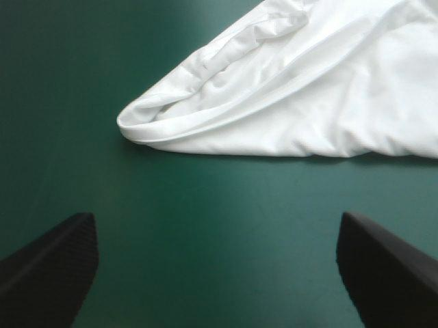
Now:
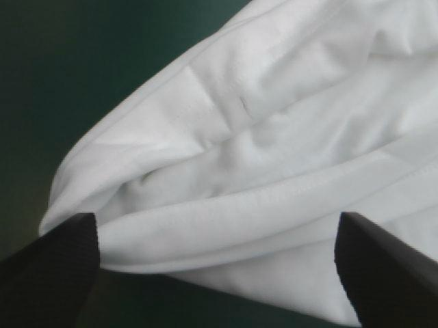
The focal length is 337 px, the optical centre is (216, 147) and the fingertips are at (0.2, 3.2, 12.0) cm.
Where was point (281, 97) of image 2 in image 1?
[221, 60]
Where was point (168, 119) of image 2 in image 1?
[173, 85]
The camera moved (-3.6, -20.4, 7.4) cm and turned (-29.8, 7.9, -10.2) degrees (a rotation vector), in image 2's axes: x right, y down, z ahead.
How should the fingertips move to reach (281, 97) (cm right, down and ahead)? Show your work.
Same point in image 1: (221, 60)
Lens distortion: small
Without the rotation = (221, 60) rotated by (29.8, -7.9, 10.2) degrees = (208, -183)
Shift in y = -183 - 97 = -280 px
Pixels from centre = -183 - 147 = -330 px
Depth = (focal length · move down - pixels from centre · move ahead) / shift = (337 · (-20.4) - (-330) · 7.4) / (-280) = (-6874.8 - (-2442)) / (-280) = -4432.8 / (-280) = 15.8 cm
Right of the camera = (x - centre x) · depth / focal length = (281 - 216) · 15.8 / 337 = 3.0 cm
Down from the camera = (y - centre y) · depth / focal length = (97 - 147) · 15.8 / 337 = -2.3 cm
From the fingertips = (right, down, depth) - fingertips = (3.0, -2.3, 15.8) - (0.2, 3.2, 12.0) = (2.8, -5.5, 3.8) cm
If I closed now, would that point be between the fingertips? no
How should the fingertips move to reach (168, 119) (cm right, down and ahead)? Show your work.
Same point in image 1: (173, 85)
Lens distortion: small
Without the rotation = (173, 85) rotated by (29.8, -7.9, 10.2) degrees = (138, -159)
Shift in y = -159 - 119 = -278 px
Pixels from centre = -159 - 147 = -306 px
Depth = (focal length · move down - pixels from centre · move ahead) / shift = (337 · (-20.4) - (-306) · 7.4) / (-278) = (-6874.8 - (-2264.4)) / (-278) = -4610.4 / (-278) = 16.6 cm
Right of the camera = (x - centre x) · depth / focal length = (168 - 216) · 16.6 / 337 = -2.4 cm
Down from the camera = (y - centre y) · depth / focal length = (119 - 147) · 16.6 / 337 = -1.4 cm
From the fingertips = (right, down, depth) - fingertips = (-2.4, -1.4, 16.6) - (0.2, 3.2, 12.0) = (-2.6, -4.6, 4.6) cm
If I closed now, would that point be between the fingertips? no
